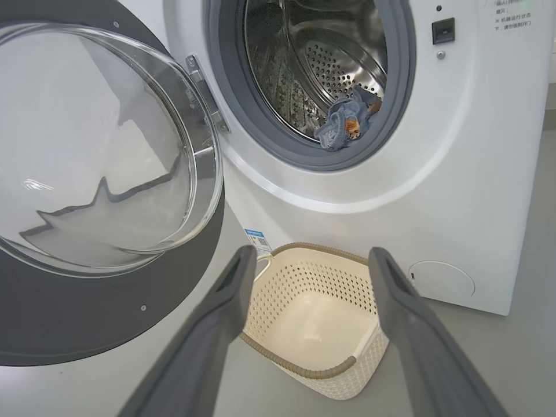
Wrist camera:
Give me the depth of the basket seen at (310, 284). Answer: Around 0.637 m
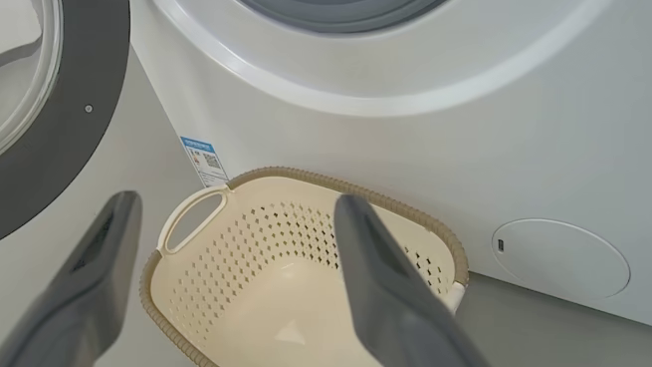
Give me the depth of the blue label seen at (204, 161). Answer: Around 0.686 m
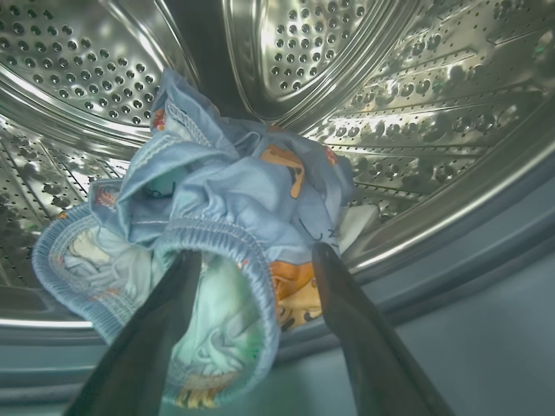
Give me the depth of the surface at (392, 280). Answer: Around 0.121 m
